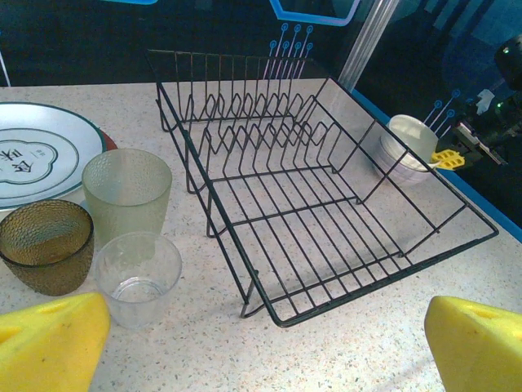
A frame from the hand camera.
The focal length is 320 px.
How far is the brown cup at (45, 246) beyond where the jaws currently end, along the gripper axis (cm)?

19.2

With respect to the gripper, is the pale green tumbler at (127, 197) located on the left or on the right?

left

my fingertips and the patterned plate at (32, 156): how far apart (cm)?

42.6

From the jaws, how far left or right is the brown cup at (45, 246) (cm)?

left by 22.6

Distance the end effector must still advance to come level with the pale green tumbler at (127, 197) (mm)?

222

